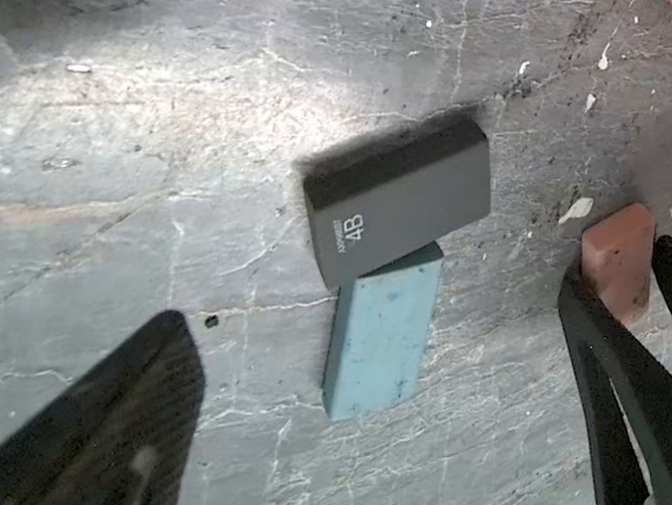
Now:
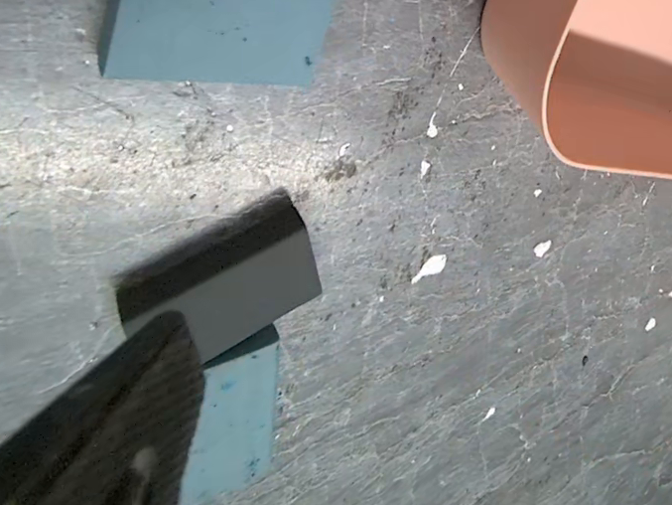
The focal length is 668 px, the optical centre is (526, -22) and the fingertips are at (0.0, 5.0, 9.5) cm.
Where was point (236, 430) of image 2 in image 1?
[393, 345]
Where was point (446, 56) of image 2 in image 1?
out of view
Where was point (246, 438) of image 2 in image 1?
[401, 356]
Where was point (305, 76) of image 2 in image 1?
out of view
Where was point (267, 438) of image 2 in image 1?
[417, 360]
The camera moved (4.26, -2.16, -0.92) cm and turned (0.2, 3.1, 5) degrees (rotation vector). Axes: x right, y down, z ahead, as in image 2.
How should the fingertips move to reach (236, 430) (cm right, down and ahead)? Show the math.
In image 1: (393, 345)
Lens distortion: small
With the camera's turn undone = (393, 345) rotated by (-0.2, -3.1, -5) degrees = (388, 364)
Shift in x = 388 − 236 = 152 px
Pixels from centre = 388 − 526 = -138 px
Depth = (focal length × move right − pixels from centre × move ahead) / shift = (668 × 4.26 − (-138) × (-0.92)) / 152 = (2845.68 − 126.96) / 152 = 2718.72 / 152 = 17.9 cm
Right of the camera ≈ -7.8 cm
Down from the camera ≈ 11.3 cm
From the fingertips = (right, down, depth) − fingertips = (-7.8, 11.3, 17.9) − (0.0, 5.0, 9.5) = (-7.8, 6.3, 8.4) cm
Is that point where the fingertips would close? no
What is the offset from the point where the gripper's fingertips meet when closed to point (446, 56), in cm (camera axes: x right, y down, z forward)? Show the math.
In image 1: out of view, so can't triangulate
Estimated depth ≈ 19.8 cm
Right of the camera ≈ -2.4 cm
Down from the camera ≈ 2.1 cm
From the fingertips = (right, down, depth) − fingertips = (-2.4, 2.1, 19.8) − (0.0, 5.0, 9.5) = (-2.4, -2.9, 10.3) cm
Is that point where the fingertips would close? no
